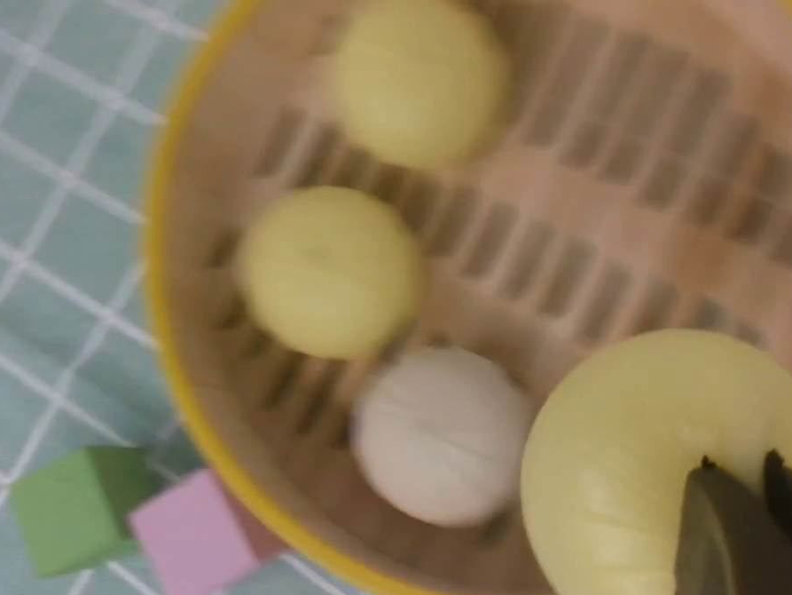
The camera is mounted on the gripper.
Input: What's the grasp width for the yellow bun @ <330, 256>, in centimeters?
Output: Somewhere near 5.4 cm.
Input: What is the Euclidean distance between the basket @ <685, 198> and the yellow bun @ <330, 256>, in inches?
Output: My estimate is 4.7 in.
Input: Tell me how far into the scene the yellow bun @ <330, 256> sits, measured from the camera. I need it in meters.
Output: It's 0.239 m away.
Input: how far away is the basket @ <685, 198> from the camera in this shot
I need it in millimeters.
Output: 267 mm from the camera.
